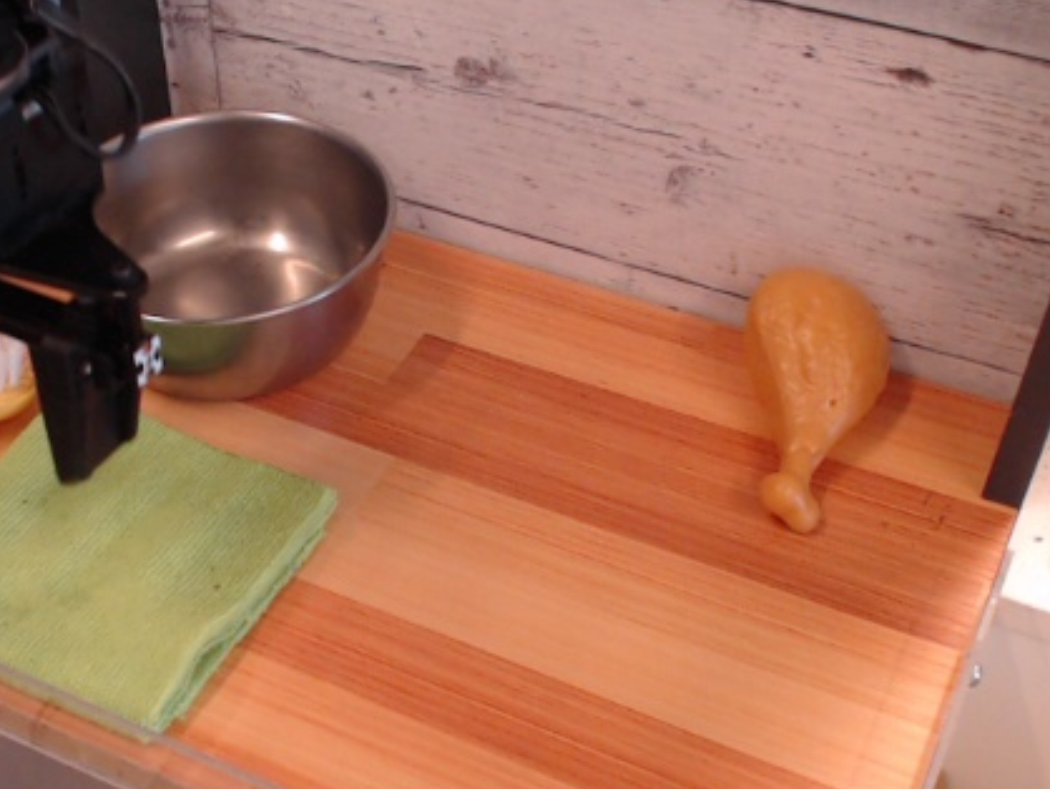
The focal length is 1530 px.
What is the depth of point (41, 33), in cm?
37.5
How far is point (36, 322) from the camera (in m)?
0.39
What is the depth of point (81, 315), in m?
0.38
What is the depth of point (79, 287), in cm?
37.2
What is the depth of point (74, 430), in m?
0.40
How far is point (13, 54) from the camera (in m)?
0.36
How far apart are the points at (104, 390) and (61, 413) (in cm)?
1.3
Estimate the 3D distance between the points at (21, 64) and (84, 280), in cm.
5.2
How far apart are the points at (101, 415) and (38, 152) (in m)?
0.07
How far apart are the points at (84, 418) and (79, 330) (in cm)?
2.5
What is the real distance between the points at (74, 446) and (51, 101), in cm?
8.8
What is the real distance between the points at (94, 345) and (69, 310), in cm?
1.1
